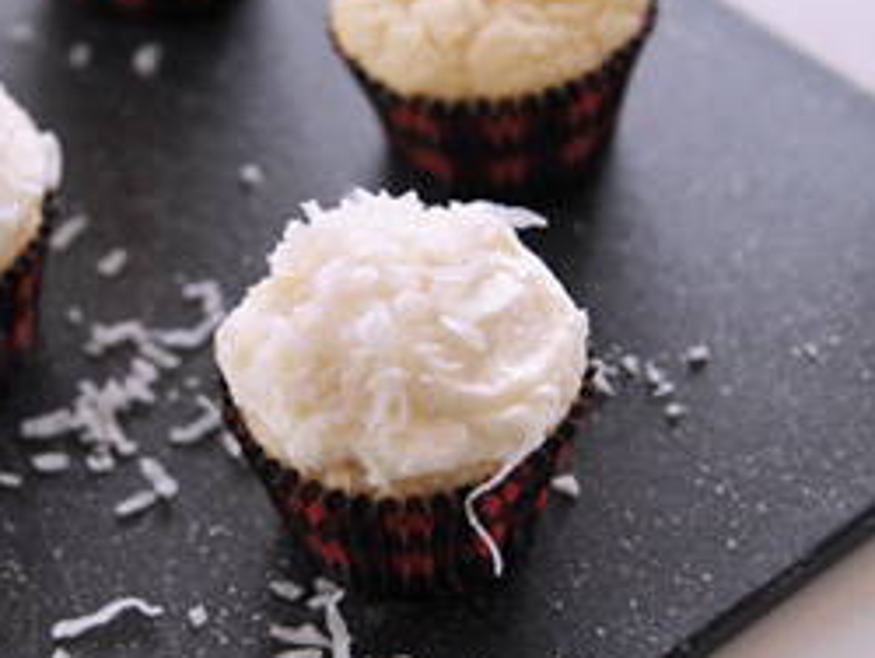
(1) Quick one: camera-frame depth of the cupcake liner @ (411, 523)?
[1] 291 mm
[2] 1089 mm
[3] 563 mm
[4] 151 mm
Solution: [3] 563 mm
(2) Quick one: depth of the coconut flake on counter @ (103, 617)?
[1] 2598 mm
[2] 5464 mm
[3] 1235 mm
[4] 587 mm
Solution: [4] 587 mm
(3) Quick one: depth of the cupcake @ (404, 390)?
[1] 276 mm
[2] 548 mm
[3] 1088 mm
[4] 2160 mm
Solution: [2] 548 mm
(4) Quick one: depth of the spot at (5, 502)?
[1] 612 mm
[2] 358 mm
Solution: [1] 612 mm
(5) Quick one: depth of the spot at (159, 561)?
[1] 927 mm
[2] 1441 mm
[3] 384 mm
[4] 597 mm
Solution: [4] 597 mm
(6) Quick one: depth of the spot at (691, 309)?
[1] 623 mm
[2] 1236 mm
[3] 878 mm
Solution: [1] 623 mm
